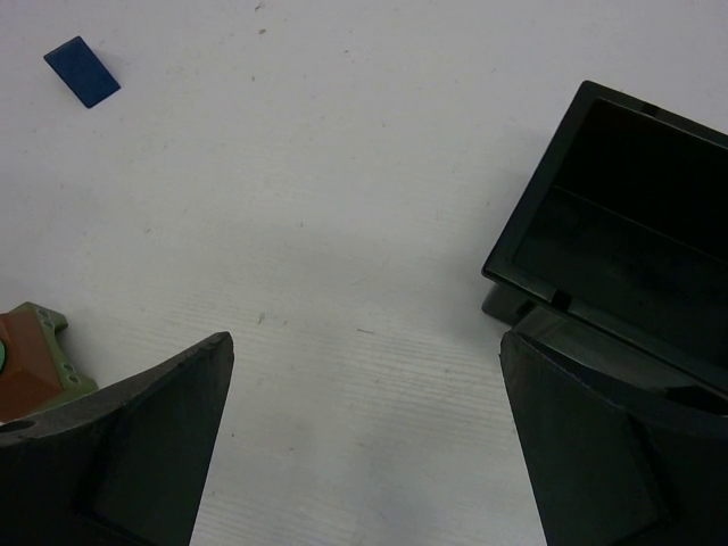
How far must the jaws travel forward to reach the level of the black square tray at pixel (534,205), in cm? Close to 7.1 cm.
how far is the black square tray at pixel (534,205) off the gripper centerline, left or right, in cm? 7.3 cm right or so.
